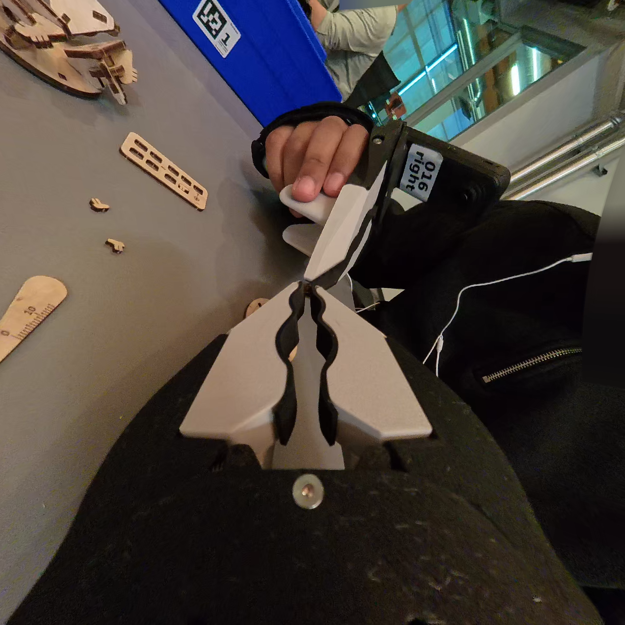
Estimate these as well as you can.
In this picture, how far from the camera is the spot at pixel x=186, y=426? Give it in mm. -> Approximately 65 mm.
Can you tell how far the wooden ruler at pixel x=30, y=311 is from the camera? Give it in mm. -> Roughly 92 mm from the viewpoint.
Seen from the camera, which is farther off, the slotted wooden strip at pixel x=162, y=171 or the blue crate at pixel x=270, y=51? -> The blue crate lies farther out.
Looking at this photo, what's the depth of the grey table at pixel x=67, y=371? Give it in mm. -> 95 mm from the camera.
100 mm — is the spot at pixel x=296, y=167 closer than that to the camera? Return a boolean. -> False
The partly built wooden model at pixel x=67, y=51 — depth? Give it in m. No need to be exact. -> The depth is 0.14 m.
